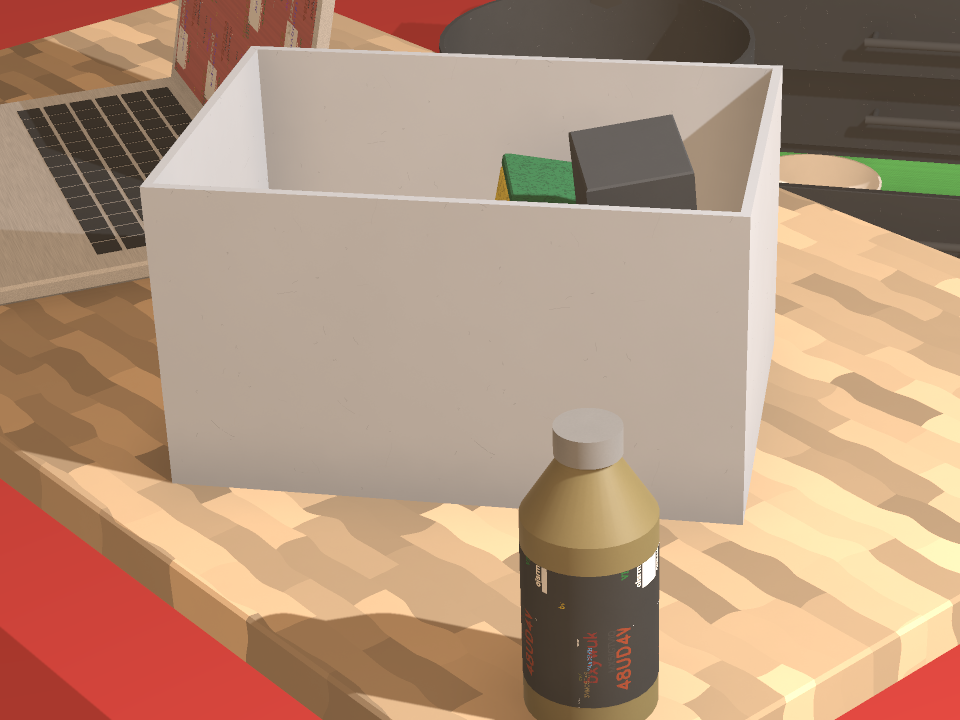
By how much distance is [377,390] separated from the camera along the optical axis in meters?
1.165

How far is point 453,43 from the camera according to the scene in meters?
1.496

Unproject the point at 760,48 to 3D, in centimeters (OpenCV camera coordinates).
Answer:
(34.4, -38.2, 282.9)

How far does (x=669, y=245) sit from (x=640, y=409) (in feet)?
0.300

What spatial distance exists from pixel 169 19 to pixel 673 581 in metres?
0.906

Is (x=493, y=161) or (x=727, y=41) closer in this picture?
(x=493, y=161)

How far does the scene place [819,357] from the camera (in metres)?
1.316

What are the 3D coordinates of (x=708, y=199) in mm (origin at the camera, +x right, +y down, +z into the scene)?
(128, -90, 1294)

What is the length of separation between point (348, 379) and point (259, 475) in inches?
3.13

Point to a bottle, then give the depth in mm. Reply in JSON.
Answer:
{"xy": [589, 579], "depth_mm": 974}

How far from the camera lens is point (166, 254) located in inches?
45.31

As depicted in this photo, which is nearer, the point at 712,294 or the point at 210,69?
the point at 712,294

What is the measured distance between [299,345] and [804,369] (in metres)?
0.310

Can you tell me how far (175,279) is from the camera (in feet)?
3.795

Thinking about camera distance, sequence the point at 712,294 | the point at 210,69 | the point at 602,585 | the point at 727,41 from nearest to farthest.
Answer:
the point at 602,585 → the point at 712,294 → the point at 727,41 → the point at 210,69

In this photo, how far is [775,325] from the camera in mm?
1353

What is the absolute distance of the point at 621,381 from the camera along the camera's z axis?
3.725 ft

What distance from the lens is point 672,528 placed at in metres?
1.160
